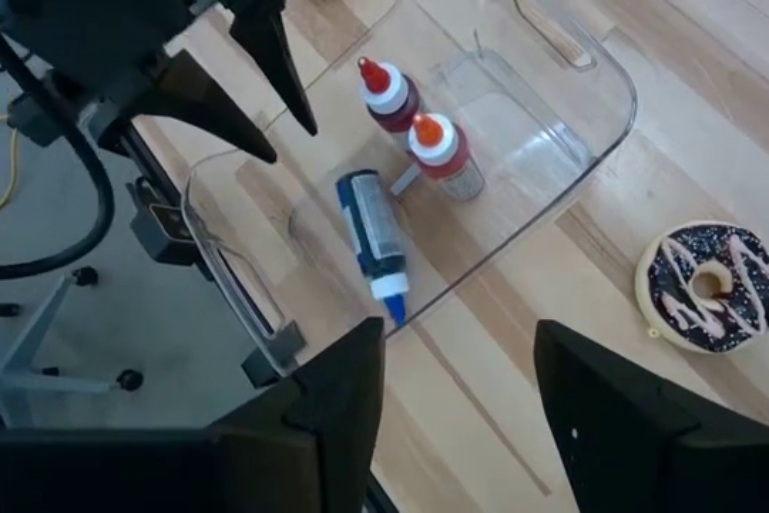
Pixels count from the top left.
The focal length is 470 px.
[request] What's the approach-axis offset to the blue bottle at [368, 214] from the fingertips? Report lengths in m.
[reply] 0.239 m.
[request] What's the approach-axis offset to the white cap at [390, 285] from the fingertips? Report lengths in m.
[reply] 0.215 m.
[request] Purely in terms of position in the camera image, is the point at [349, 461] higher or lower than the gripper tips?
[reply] Lower.
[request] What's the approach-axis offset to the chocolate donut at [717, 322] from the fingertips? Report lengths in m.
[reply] 0.153 m.
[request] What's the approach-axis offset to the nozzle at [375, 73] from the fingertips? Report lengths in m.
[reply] 0.196 m.
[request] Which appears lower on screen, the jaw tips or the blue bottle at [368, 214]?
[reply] The jaw tips.
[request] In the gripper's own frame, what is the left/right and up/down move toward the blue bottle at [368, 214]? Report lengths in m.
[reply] Left 0.048 m, down 0.035 m.
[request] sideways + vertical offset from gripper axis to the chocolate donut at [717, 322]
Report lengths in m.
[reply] Right 0.170 m, down 0.079 m.
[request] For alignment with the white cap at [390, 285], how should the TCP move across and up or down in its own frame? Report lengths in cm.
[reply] Left 3.1 cm, down 8.2 cm.
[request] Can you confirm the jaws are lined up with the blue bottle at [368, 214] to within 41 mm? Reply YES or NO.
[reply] NO.
